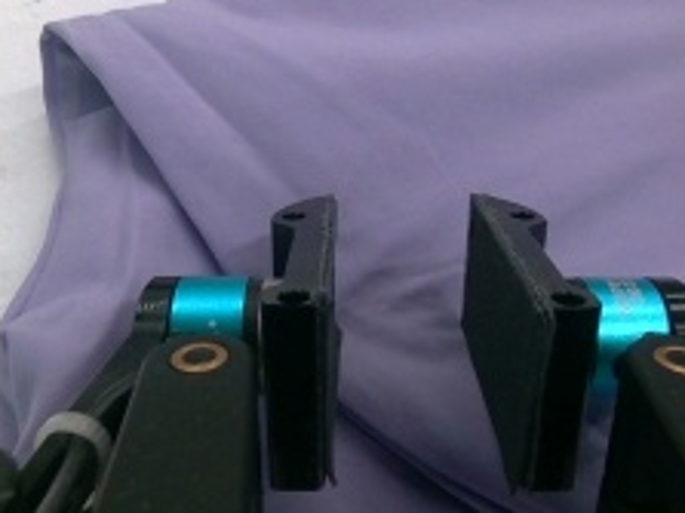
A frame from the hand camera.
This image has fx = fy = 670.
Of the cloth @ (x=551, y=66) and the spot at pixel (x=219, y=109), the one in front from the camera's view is the spot at pixel (x=219, y=109).
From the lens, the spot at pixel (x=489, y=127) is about 5.0 in away.
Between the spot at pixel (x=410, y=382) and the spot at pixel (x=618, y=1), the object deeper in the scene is the spot at pixel (x=618, y=1).
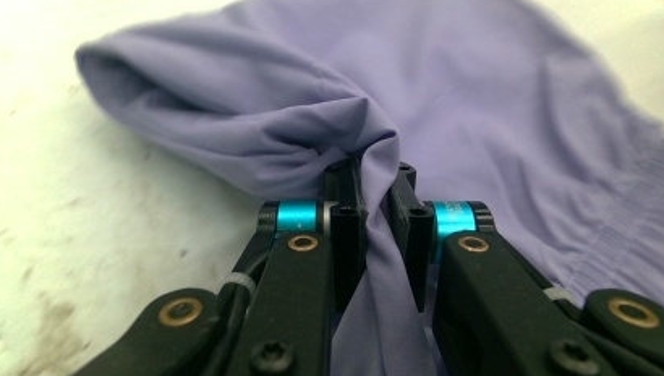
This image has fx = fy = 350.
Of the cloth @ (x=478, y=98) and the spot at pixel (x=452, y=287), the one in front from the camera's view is the spot at pixel (x=452, y=287).
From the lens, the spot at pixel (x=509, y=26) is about 7.0 in away.
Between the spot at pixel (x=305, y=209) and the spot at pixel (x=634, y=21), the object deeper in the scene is the spot at pixel (x=634, y=21).
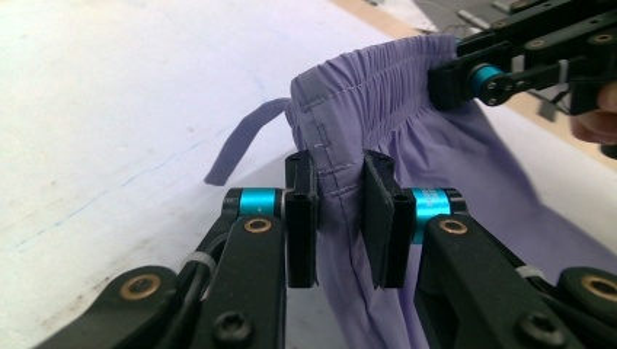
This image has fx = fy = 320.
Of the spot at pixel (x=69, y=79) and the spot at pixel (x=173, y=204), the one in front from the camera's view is the spot at pixel (x=173, y=204).
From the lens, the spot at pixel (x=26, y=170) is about 6.2 in away.
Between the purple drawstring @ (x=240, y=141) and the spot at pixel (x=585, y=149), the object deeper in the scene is the spot at pixel (x=585, y=149).
